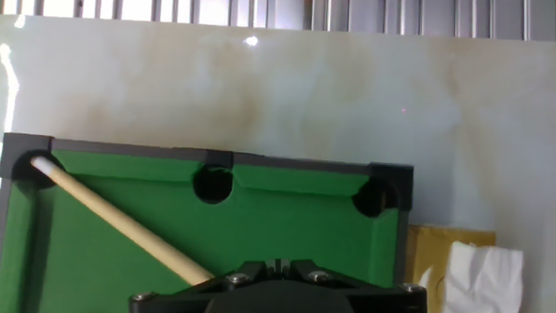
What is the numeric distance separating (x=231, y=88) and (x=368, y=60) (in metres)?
0.149

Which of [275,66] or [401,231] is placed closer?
[401,231]

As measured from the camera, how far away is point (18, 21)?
1.422 feet

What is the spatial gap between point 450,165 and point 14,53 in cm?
46.4

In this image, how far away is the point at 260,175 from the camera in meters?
0.363

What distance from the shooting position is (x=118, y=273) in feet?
1.214

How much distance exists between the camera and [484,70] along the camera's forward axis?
452mm

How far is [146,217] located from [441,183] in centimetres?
29.7

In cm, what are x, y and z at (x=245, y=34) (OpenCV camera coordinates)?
(-3.4, -12.8, 44.3)

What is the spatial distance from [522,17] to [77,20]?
476mm

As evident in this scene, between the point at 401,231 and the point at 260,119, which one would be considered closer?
the point at 401,231

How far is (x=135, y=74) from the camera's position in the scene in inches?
17.15

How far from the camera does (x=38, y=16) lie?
0.435 meters

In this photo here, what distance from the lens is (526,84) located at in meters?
0.453

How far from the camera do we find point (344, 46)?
1.465 feet

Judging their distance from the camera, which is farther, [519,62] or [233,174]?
[519,62]

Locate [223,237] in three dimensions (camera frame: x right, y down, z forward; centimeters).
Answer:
(-4.9, 7.1, 37.6)

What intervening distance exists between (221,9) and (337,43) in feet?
0.421

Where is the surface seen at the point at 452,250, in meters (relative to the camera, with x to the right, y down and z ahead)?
(0.157, 0.084, 0.380)

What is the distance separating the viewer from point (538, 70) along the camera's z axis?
455 mm

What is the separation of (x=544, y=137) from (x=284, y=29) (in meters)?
0.303
